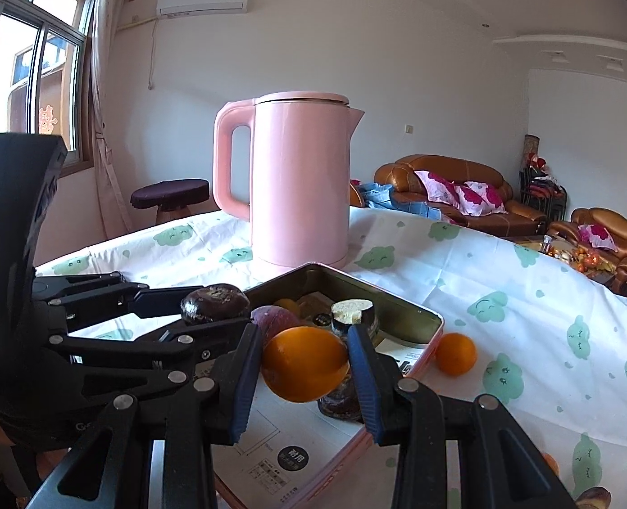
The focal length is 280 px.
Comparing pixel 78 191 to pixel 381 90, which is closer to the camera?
pixel 78 191

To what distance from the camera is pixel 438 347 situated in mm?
208

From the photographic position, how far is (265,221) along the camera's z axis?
34.8 centimetres

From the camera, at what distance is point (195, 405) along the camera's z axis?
0.209ft

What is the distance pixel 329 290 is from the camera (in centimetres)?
28.7

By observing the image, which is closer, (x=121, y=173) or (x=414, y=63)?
(x=121, y=173)

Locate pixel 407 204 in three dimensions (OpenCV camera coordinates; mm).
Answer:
(558, -298, 1550)

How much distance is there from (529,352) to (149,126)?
8.555ft

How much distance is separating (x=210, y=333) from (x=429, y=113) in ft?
10.667

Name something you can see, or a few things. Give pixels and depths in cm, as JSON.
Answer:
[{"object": "orange", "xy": [304, 362], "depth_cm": 10.6}]

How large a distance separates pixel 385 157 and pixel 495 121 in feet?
6.486

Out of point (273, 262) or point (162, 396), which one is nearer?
point (162, 396)

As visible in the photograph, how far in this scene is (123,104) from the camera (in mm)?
1696

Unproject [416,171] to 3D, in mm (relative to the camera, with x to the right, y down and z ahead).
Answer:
(986, -792, 2432)

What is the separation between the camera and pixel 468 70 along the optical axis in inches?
98.69

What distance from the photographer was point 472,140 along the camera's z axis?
2875 millimetres

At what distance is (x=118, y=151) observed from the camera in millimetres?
1843

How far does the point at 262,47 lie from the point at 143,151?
1.376m
